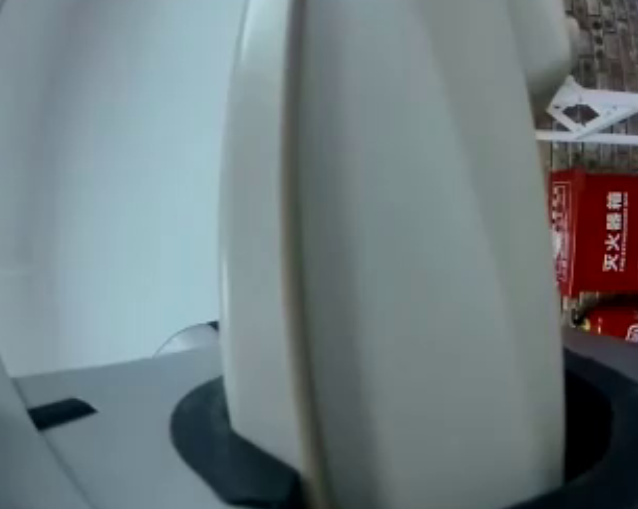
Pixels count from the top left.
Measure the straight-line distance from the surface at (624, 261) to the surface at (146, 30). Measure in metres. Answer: 2.094 metres
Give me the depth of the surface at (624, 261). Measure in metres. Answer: 0.607 metres
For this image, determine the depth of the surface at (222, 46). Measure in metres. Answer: 1.082 metres
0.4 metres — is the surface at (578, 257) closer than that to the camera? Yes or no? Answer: no
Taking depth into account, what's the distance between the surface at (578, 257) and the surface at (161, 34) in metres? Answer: 1.827 metres
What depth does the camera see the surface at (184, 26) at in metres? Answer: 1.155 metres
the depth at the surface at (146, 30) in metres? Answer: 1.253 metres
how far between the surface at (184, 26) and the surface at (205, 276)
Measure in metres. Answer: 1.032 metres
